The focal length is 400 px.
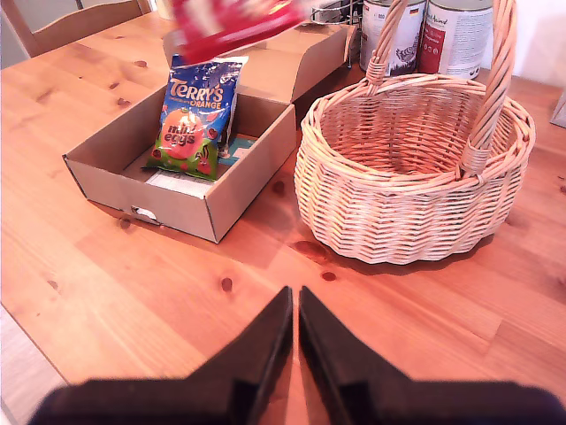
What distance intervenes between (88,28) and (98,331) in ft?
2.94

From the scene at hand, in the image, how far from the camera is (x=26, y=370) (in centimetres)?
103.7

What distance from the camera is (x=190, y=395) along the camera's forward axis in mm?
55

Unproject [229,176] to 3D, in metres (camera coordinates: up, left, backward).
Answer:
(0.040, 0.062, -0.418)

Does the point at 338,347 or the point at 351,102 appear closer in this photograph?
the point at 338,347

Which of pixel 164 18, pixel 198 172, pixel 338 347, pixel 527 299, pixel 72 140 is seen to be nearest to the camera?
pixel 338 347

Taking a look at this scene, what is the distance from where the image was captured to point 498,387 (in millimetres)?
56

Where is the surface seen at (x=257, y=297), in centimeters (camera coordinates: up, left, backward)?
(-8.0, 3.0, -38.6)

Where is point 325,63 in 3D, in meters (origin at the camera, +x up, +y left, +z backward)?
(0.221, -0.053, -0.587)

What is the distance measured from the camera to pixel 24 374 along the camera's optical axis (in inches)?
40.57

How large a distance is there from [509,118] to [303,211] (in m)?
0.22

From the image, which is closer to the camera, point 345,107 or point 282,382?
point 282,382

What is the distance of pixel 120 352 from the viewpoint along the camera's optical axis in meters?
0.35

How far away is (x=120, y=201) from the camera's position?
46.9cm

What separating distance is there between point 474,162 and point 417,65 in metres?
0.44

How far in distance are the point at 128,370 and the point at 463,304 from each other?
0.987 feet

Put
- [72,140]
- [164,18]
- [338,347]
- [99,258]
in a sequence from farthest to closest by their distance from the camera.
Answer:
[164,18], [72,140], [99,258], [338,347]

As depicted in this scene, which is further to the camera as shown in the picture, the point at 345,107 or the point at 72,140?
the point at 72,140

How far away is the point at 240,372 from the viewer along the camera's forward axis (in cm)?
8.1

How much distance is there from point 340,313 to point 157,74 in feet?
2.00

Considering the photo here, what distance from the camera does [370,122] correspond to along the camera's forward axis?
18.41 inches

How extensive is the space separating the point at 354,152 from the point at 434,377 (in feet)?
0.86

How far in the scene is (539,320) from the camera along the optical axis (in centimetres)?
35.2
